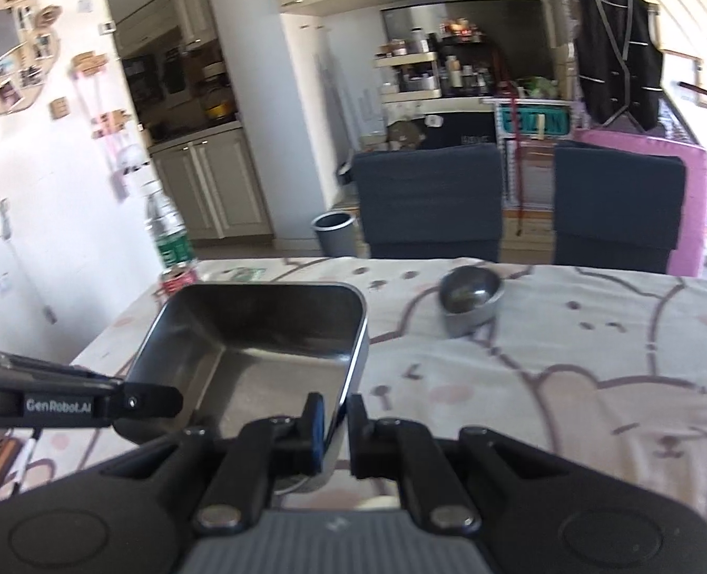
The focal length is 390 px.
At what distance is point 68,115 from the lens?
0.86m

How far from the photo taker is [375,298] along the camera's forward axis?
58.6 centimetres

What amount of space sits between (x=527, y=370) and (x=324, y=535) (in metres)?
0.42

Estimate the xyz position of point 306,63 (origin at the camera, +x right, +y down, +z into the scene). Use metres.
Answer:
(-0.260, -1.317, 2.023)

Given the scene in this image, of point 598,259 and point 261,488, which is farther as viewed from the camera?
point 598,259

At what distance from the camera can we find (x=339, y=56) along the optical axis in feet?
7.38

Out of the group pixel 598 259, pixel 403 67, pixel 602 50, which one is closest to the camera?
pixel 598 259

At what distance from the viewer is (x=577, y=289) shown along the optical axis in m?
0.51

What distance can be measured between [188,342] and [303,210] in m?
2.27

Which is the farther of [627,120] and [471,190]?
[627,120]

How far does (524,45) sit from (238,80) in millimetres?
1698

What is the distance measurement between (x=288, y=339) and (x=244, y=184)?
97.76 inches

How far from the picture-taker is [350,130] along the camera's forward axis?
8.166ft

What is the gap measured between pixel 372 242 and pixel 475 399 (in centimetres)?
73.7

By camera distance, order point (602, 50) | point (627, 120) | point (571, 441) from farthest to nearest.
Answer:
1. point (627, 120)
2. point (602, 50)
3. point (571, 441)

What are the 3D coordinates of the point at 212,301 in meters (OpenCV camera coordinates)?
(-0.081, 0.008, 0.217)

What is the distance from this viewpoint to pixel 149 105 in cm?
282.1

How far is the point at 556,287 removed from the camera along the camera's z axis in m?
0.53

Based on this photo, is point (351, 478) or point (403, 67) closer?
point (351, 478)

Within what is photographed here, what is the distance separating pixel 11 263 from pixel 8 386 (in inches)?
40.25

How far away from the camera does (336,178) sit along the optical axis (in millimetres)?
2461

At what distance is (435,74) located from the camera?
72.40 inches

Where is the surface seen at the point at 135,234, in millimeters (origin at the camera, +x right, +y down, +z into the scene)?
(-726, -188, 1164)
